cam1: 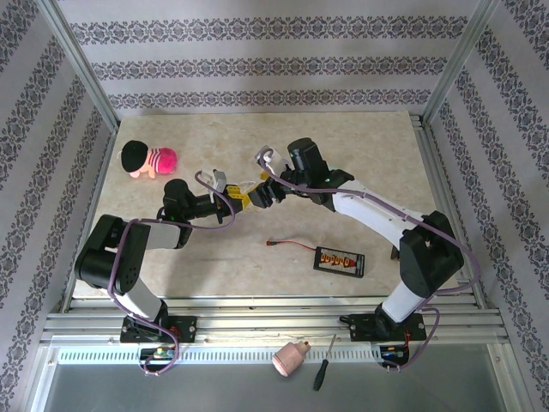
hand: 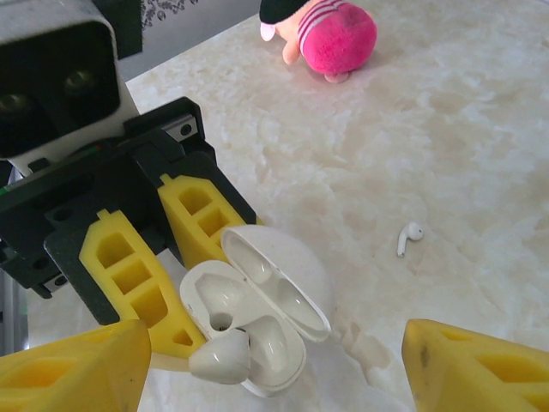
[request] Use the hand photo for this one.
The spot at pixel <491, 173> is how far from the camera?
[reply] 12.3 inches.
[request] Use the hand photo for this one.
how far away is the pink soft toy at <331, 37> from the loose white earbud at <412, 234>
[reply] 9.7 inches.
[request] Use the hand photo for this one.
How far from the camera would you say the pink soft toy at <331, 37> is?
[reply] 15.2 inches.
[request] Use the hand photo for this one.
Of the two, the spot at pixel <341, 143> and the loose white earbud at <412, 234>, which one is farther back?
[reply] The spot at pixel <341, 143>.
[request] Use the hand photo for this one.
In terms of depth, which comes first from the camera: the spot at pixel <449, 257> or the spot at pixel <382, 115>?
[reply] The spot at pixel <449, 257>.
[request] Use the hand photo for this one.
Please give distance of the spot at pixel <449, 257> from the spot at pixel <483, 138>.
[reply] 5.4 inches.
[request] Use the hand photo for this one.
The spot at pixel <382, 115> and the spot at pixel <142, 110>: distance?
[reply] 13.2 inches.
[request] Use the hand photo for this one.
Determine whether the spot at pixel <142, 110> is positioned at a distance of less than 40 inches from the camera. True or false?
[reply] True.
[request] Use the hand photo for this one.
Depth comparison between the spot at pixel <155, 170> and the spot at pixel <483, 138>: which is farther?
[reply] The spot at pixel <483, 138>.
